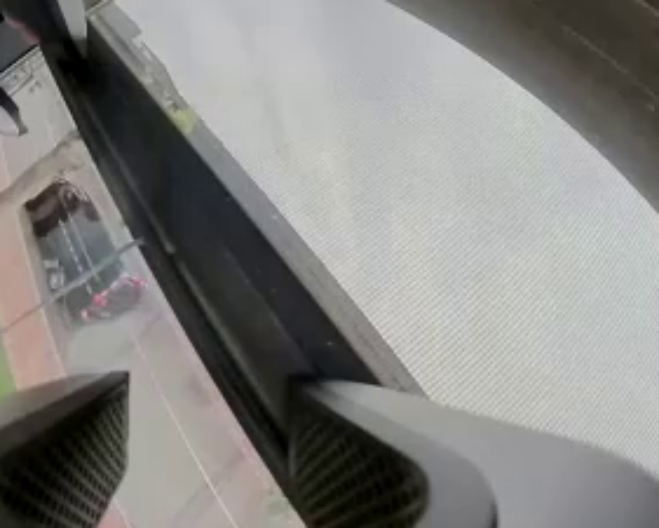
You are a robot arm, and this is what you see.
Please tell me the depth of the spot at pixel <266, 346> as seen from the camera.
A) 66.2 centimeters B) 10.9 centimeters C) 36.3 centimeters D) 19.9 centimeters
B)
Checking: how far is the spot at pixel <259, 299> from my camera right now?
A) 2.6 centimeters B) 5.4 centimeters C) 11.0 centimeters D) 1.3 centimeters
C)
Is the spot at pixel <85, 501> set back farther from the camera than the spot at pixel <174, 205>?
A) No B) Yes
A)
